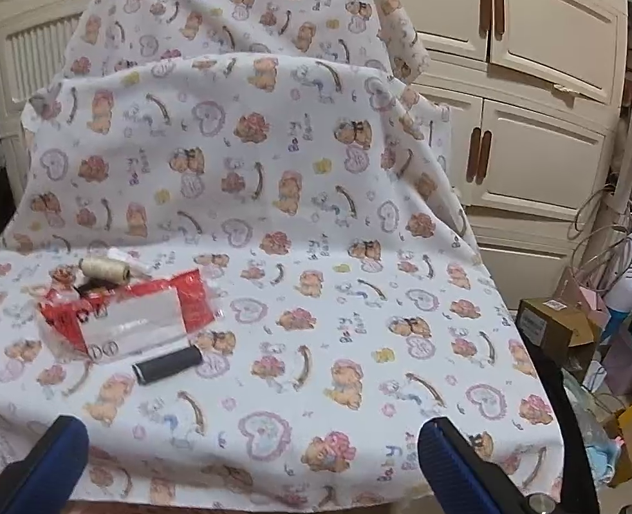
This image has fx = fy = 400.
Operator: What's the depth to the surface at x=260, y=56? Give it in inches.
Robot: Roughly 13.6 inches from the viewpoint.
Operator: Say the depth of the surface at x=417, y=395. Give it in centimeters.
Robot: Estimated at 25.9 centimeters.
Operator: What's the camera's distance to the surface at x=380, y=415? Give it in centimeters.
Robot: I'd say 24.2 centimeters.
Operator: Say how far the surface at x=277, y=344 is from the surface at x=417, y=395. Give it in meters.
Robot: The distance is about 0.113 meters.
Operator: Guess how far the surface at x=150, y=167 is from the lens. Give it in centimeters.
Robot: About 36.7 centimeters from the camera.
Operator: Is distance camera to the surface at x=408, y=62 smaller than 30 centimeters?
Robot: No
